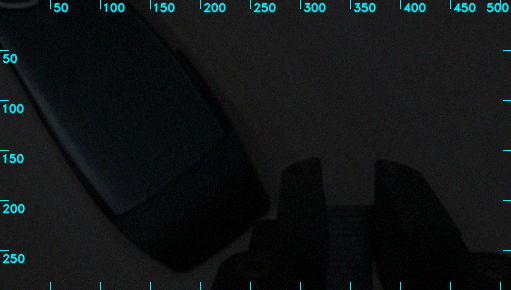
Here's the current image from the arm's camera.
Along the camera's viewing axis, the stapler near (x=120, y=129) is 14.4 cm out.
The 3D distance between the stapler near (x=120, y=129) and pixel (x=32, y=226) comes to 4.8 cm.
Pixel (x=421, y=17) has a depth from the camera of 15.7 cm.
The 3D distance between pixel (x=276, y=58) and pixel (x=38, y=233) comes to 9.9 cm.
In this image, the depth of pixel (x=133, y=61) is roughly 14.7 cm.
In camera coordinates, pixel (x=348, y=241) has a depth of 9.6 cm.
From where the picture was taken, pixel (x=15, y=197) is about 16.0 cm away.
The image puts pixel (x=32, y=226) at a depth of 15.7 cm.
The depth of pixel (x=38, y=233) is 15.7 cm.
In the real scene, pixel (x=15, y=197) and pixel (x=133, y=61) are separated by 6.2 cm, point to point.
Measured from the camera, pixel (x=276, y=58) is 15.9 cm away.
